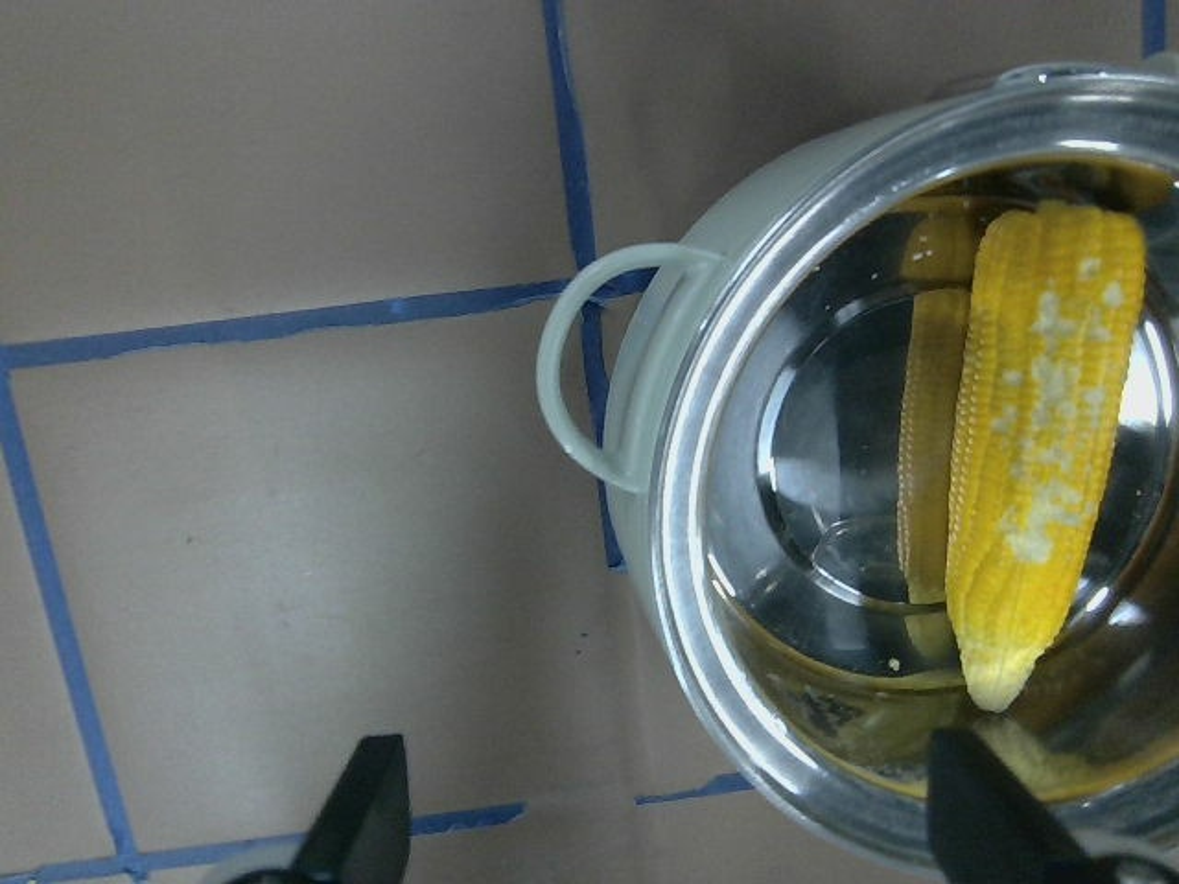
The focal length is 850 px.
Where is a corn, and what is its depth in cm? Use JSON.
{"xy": [1058, 267], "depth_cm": 27.3}
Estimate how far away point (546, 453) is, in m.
0.364
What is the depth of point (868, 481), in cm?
34.5
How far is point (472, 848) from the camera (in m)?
0.402
